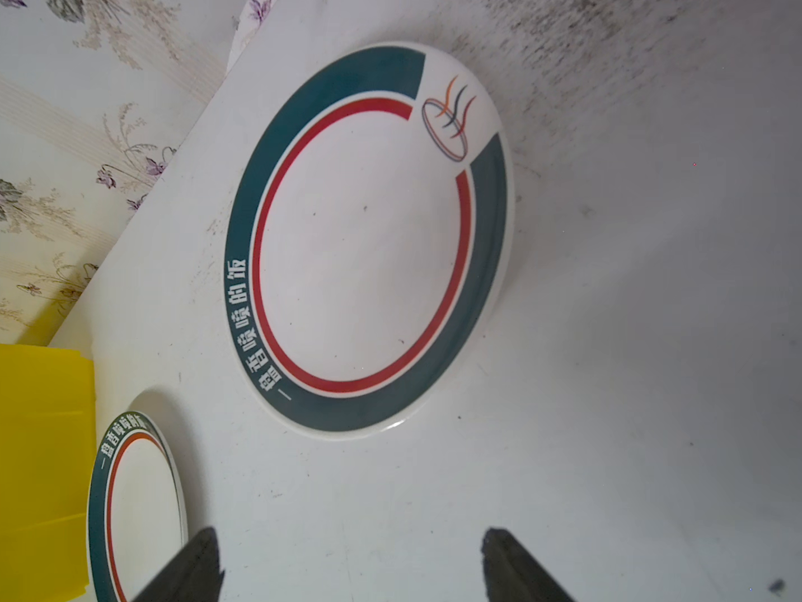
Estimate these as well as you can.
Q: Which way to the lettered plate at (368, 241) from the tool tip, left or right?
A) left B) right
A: B
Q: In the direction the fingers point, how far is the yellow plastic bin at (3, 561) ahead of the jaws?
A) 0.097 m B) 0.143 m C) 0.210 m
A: B
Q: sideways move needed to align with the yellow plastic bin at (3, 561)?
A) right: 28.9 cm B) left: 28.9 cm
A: B
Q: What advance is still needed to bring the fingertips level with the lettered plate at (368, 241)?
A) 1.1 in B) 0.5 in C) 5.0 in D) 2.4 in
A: C
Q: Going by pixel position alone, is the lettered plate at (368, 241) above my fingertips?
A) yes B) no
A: A
